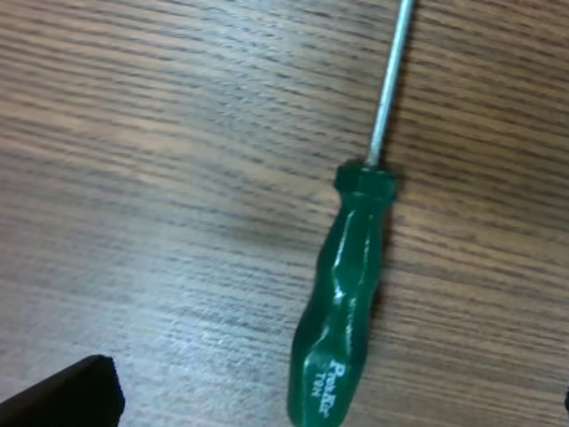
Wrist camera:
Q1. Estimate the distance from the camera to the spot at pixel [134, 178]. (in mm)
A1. approx. 134 mm

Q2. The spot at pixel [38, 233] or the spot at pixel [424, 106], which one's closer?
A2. the spot at pixel [424, 106]

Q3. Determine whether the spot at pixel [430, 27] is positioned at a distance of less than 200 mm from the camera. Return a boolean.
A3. true

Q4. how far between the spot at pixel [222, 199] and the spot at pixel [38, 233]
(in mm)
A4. approx. 55 mm

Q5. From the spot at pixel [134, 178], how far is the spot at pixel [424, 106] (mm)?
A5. approx. 78 mm

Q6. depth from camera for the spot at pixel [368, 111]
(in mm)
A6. approx. 117 mm

